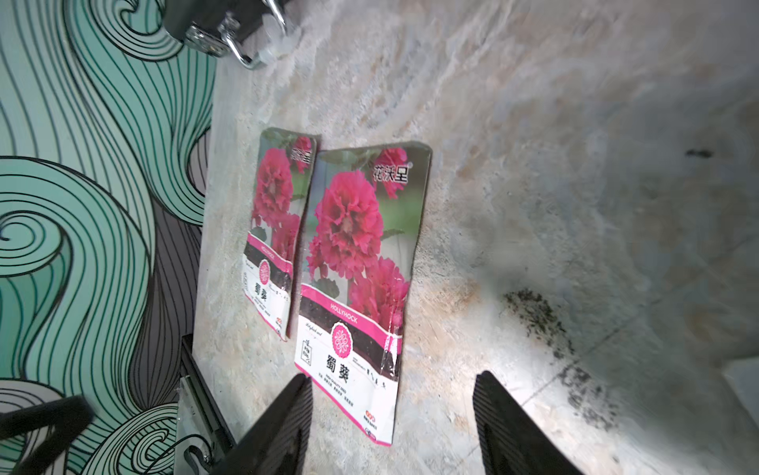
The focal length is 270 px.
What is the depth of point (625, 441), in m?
0.095
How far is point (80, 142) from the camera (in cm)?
34.8
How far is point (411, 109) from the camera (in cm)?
16.1
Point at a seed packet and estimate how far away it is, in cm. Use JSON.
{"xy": [367, 187], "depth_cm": 17.7}
